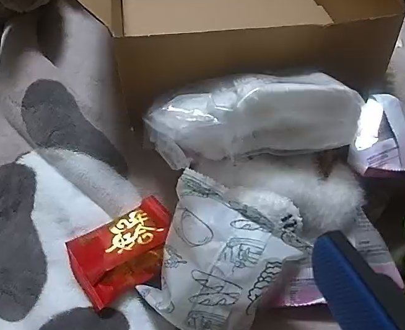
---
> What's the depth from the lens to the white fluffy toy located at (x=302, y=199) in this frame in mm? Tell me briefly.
Depth: 235 millimeters.
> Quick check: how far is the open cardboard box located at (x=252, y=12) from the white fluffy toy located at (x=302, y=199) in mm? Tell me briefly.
Somewhere around 244 millimeters.
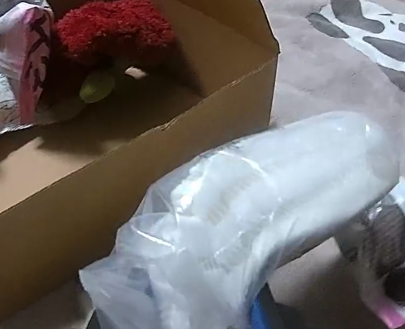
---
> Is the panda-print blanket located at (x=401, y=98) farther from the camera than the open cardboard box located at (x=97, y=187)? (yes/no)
Yes
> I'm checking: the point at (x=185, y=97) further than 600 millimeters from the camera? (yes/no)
No
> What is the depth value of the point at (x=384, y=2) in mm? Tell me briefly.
About 520 millimeters from the camera.
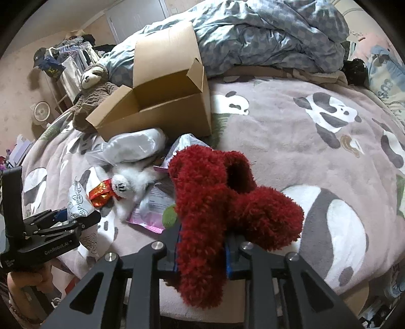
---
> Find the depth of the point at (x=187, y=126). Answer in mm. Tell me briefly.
Roughly 271 millimeters.
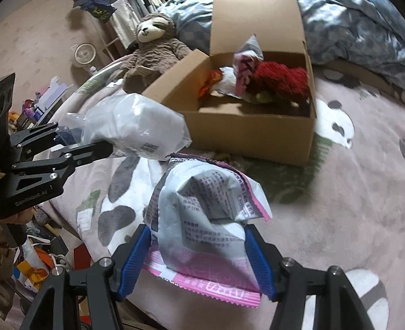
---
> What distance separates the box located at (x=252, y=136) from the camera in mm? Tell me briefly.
Around 222 millimeters.
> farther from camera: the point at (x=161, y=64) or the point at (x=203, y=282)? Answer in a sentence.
The more distant is the point at (x=161, y=64).
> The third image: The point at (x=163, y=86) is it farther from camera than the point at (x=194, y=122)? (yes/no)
Yes
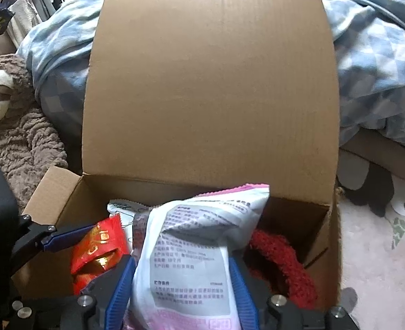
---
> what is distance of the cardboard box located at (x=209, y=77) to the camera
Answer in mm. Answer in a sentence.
That's 153 millimeters.
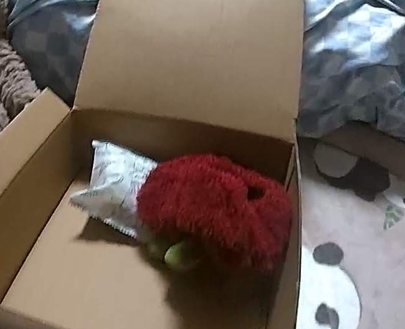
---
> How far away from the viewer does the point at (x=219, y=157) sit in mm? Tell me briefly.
397 millimeters from the camera.
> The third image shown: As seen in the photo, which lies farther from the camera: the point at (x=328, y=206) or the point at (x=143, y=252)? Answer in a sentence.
It would be the point at (x=328, y=206).
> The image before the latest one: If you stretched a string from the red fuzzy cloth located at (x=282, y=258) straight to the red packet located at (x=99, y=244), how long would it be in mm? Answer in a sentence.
I get 144 millimeters.
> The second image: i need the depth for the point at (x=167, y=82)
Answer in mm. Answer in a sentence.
It's about 309 millimeters away.
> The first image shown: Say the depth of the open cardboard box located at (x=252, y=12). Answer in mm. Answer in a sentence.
It's about 392 millimeters away.
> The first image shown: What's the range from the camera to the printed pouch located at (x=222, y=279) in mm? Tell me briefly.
Roughly 199 millimeters from the viewpoint.
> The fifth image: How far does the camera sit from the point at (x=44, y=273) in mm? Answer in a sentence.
That's 142 millimeters.
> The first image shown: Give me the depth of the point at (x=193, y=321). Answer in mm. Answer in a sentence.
I'd estimate 205 millimeters.
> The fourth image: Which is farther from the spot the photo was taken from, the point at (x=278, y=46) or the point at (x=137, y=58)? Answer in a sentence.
The point at (x=137, y=58) is further.
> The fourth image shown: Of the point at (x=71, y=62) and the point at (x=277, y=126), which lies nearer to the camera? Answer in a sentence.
Pretty sure it's the point at (x=277, y=126).
